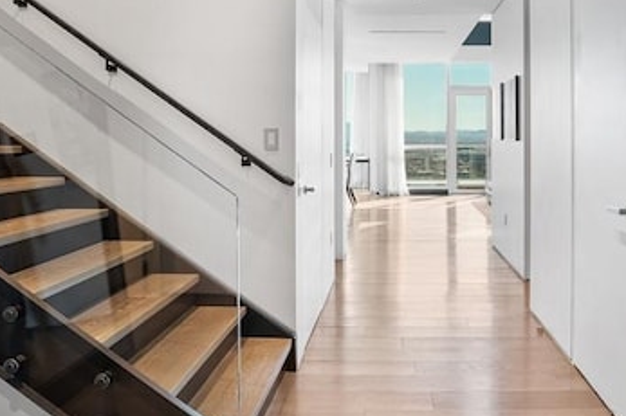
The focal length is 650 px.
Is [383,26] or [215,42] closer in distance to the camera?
[215,42]

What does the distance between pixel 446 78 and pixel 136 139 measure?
12.8 metres

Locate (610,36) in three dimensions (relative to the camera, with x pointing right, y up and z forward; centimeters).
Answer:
(137, 79, 280)

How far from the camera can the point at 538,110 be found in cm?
433

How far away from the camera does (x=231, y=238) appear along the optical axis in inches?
103

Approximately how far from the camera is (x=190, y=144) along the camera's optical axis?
12.4 ft

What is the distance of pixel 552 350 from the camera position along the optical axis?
3.89 meters

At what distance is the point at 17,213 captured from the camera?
96.0 inches

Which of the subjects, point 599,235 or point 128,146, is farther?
point 599,235

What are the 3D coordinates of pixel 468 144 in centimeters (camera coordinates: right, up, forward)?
(358, 145, 1449)

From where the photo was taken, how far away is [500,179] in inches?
282

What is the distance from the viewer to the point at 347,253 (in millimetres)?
7375

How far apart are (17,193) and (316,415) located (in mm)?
1640

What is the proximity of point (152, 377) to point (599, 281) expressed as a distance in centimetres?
207

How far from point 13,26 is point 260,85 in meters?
1.24

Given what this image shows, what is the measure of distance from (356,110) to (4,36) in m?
12.8

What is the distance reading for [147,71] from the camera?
377 cm

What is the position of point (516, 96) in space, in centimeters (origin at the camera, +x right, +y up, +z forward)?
(200, 109, 608)

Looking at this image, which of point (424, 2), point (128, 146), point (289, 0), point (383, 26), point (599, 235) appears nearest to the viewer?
point (128, 146)

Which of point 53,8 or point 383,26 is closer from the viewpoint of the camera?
point 53,8

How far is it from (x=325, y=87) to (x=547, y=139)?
1.84m

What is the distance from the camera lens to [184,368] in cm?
256

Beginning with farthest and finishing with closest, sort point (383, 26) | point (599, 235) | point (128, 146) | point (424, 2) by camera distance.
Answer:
point (383, 26) → point (424, 2) → point (599, 235) → point (128, 146)
